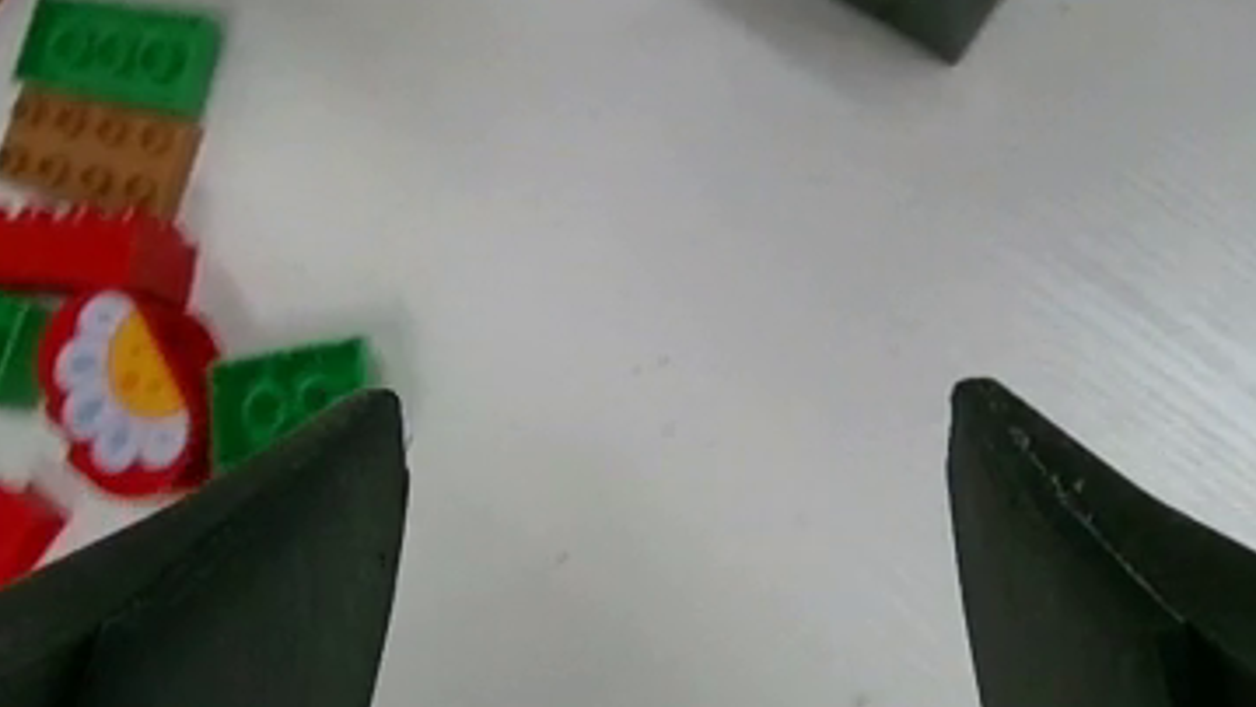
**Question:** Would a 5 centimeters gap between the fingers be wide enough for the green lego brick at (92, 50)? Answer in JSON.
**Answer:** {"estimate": true}

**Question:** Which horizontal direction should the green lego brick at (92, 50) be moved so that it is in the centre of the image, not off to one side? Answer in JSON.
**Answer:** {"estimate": "right"}

